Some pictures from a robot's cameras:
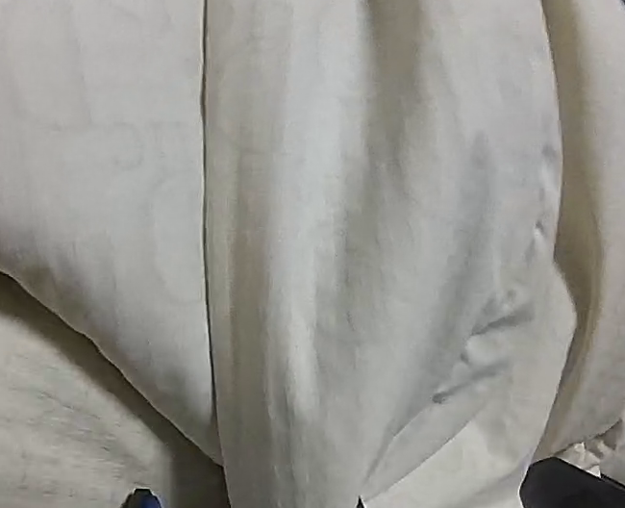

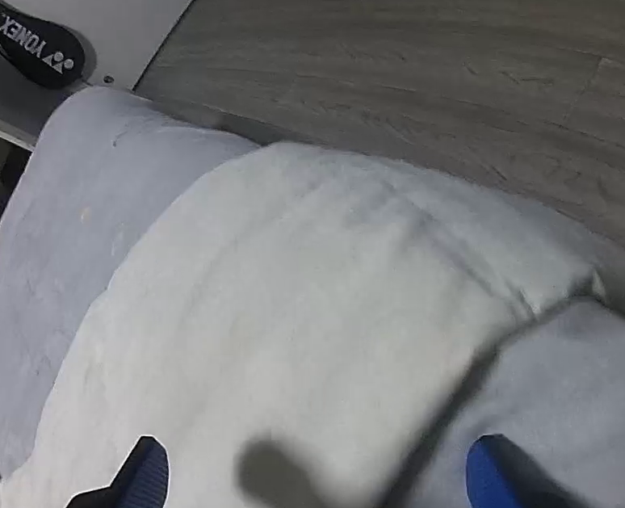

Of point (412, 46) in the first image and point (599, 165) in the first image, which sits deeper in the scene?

Point (599, 165) in the first image.

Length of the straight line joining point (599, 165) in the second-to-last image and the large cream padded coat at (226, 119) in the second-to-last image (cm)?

10.2 centimetres.

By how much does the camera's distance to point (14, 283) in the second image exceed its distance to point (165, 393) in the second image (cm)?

42.4 centimetres.

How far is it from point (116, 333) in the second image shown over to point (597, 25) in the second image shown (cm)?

67.7 centimetres.

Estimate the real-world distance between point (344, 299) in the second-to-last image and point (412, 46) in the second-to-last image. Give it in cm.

5.8 centimetres.

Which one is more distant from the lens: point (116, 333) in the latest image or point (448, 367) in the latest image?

Point (116, 333) in the latest image.

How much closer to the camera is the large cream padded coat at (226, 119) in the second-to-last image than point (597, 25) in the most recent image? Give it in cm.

43.6 centimetres.

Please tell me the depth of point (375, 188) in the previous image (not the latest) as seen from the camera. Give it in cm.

10.9 centimetres.

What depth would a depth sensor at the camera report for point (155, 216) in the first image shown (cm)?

10.8 centimetres.

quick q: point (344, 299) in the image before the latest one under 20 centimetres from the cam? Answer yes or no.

Yes.

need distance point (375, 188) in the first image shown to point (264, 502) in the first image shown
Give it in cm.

6.0 centimetres.

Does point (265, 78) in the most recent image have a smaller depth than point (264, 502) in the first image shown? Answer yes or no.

No.

